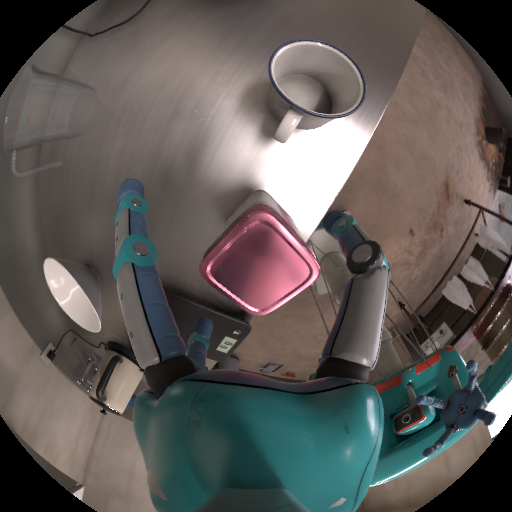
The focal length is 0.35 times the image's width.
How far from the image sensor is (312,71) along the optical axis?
124 millimetres

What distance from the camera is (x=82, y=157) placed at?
17.7cm

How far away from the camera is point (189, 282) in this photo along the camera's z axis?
28.7cm

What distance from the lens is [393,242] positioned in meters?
1.207

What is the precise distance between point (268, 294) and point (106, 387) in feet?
1.900

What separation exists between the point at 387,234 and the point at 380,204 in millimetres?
269

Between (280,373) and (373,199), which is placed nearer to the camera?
(373,199)

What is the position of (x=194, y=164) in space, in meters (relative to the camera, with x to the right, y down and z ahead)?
(-0.078, -0.116, 0.201)

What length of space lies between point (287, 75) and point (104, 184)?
1.010 feet

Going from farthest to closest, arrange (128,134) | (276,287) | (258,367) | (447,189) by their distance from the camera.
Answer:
(258,367)
(447,189)
(128,134)
(276,287)

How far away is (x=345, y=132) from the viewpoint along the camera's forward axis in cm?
17.5

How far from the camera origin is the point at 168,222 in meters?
0.238

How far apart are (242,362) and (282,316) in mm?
982

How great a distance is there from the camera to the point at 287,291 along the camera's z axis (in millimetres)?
145

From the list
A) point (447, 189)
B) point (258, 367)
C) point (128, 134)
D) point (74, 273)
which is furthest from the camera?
point (258, 367)

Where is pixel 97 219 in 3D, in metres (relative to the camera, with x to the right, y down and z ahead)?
(-0.283, -0.065, 0.232)

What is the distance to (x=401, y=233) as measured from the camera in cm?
116.6

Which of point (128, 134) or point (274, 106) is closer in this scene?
point (274, 106)

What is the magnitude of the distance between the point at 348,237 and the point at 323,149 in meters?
0.177

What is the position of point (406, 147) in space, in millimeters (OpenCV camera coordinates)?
(1116, -805, 840)

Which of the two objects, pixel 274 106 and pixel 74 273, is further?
pixel 74 273

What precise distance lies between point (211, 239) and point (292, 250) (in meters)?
0.152

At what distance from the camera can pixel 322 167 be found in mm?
200
